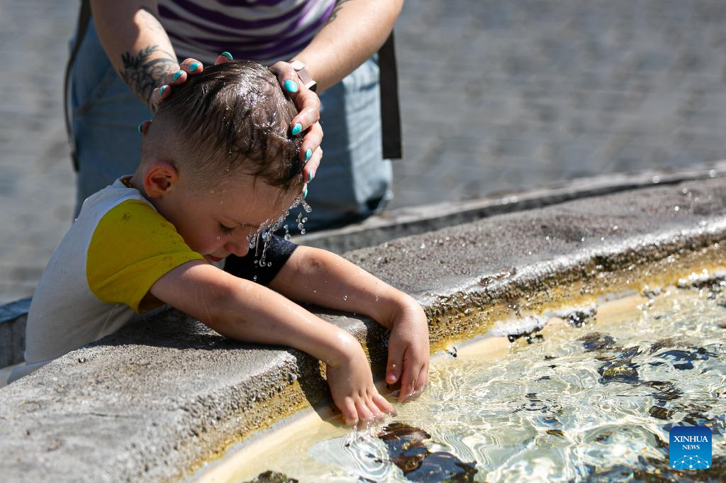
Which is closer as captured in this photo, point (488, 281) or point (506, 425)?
point (506, 425)

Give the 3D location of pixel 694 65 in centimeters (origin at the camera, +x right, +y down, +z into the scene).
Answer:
(256, -136, 724)

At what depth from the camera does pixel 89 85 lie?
3.13 metres

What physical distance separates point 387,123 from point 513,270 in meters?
0.98

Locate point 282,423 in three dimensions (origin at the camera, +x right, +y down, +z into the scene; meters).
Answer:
(-0.17, 0.38, 1.98)

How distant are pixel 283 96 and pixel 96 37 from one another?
1216mm

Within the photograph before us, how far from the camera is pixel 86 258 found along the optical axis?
2.12 metres

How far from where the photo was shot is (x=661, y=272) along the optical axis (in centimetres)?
285

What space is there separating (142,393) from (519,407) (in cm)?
83

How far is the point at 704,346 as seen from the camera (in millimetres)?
2408

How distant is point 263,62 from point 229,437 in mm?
1430

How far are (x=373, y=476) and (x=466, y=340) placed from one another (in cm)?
72

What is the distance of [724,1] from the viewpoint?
8.59 m

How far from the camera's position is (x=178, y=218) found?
7.16 ft

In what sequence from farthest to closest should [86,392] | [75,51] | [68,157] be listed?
1. [68,157]
2. [75,51]
3. [86,392]

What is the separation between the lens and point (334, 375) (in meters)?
2.05

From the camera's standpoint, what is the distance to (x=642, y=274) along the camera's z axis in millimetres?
2814

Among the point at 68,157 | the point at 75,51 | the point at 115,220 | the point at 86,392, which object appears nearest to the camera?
the point at 86,392

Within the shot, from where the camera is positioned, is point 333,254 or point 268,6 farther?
point 268,6

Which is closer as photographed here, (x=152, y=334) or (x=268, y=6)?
(x=152, y=334)

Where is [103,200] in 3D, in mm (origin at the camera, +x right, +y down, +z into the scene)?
(-605, -96, 2193)

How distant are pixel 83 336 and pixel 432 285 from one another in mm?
884

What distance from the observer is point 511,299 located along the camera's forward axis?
8.39 feet
